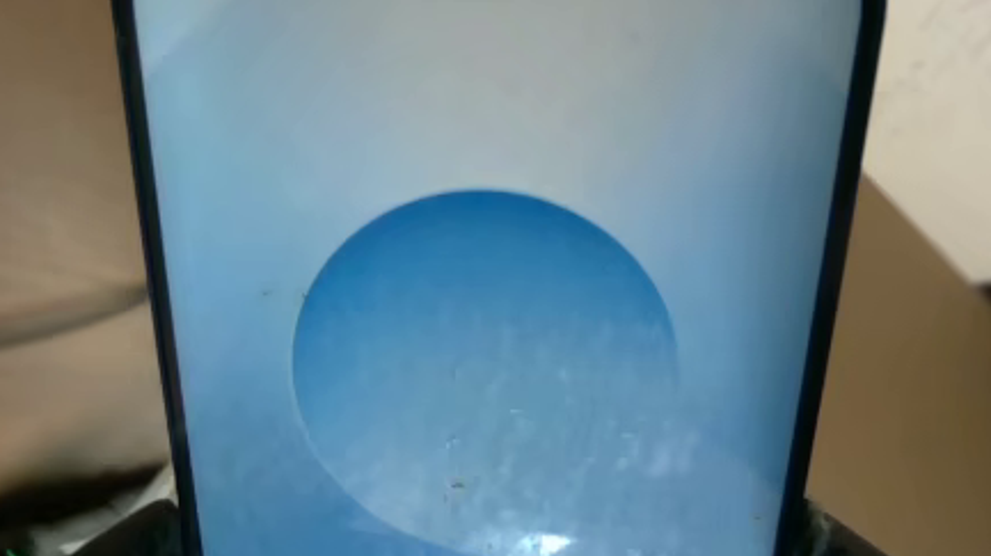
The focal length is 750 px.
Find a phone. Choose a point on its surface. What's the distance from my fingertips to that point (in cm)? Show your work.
Where the fingertips would meet: at (490, 547), depth ≈ 9.5 cm
Phone: at (500, 108), depth ≈ 7.1 cm
Ahead = object depth − fingertip depth = 7.1 − 9.5 = -2.4 cm
Right of the fingertips ≈ 0.1 cm
Down from the fingertips ≈ -5.1 cm
Straight-line distance = √(ahead² + right² + down²) = √((-2.4)² + 0.1² + (-5.1)²) = 5.6 cm
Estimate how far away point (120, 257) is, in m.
0.331
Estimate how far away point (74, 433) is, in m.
0.461
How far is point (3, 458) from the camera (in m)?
0.424
